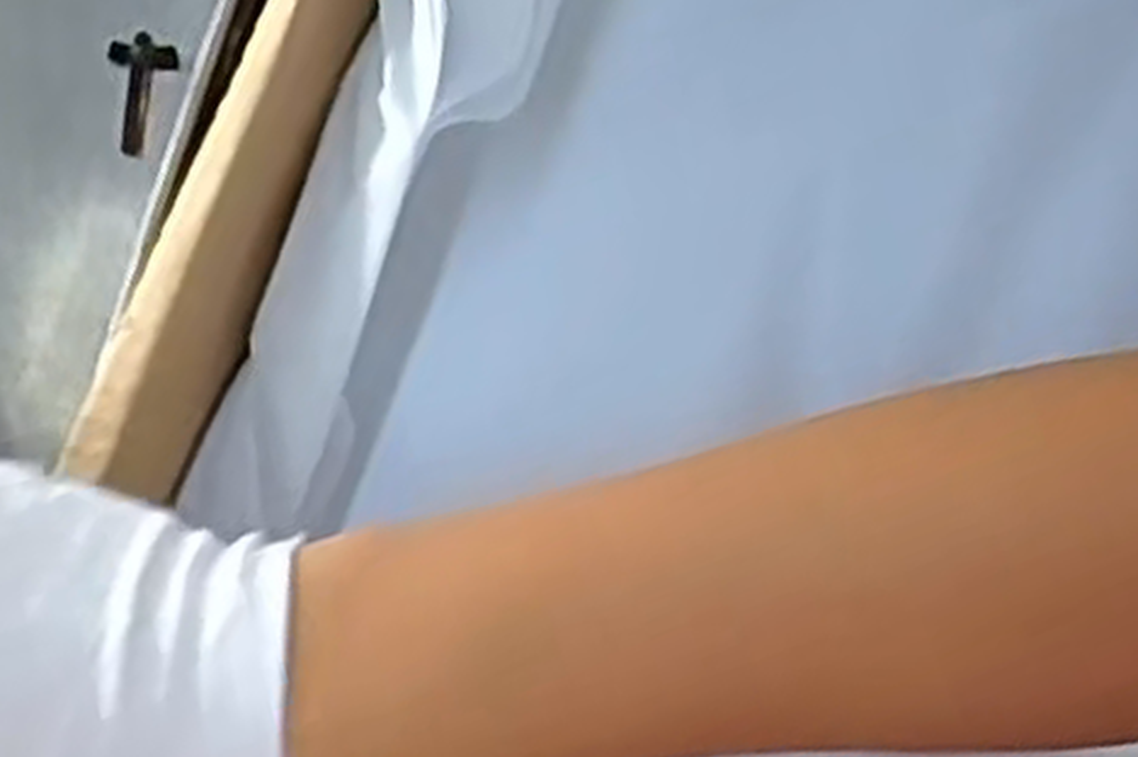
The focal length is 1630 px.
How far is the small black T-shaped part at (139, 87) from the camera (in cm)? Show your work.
Edge pixels: (122, 39), (139, 159)
Physical size ~ 3.0 cm
Apparent size = sqrt((139 - 122)**2 + (159 - 39)**2) = 121 px
Distance = focal length * physical size / apparent size = 1630 * 3.0 / 121 = 40.4 cm
